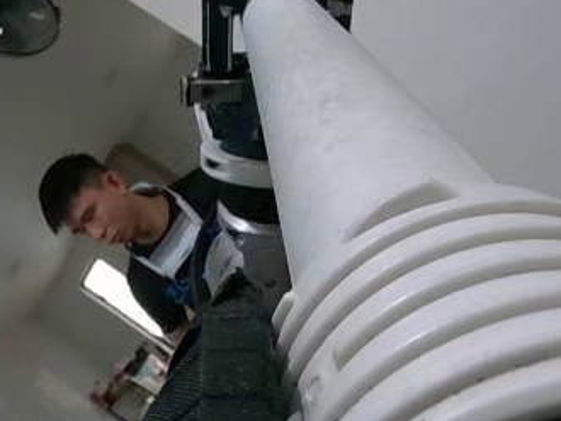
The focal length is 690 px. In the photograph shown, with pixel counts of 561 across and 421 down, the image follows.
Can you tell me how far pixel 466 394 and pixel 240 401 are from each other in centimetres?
2.2

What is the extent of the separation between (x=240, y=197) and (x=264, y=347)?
13.14 inches

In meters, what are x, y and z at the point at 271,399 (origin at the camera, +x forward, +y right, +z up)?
(0.068, -0.001, -0.019)

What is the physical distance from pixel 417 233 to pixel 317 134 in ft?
0.21

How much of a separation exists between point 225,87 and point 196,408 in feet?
0.98

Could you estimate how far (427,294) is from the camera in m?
0.07

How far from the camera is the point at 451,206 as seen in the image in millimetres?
77

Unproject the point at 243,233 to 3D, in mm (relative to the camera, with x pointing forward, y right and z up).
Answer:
(421, -23, -15)

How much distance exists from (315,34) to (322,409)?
0.528 feet

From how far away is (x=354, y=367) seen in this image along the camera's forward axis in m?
0.07

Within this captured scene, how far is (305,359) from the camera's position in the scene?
7.4 centimetres

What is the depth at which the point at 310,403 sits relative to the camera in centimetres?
6.8

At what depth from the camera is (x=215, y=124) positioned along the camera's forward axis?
0.38m

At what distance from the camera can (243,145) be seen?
0.38 meters

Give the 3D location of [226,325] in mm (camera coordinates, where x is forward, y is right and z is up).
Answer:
(79, -6, -13)

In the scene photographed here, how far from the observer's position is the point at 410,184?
93mm

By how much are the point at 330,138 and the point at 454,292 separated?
6.6 centimetres

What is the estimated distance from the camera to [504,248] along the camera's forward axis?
72mm
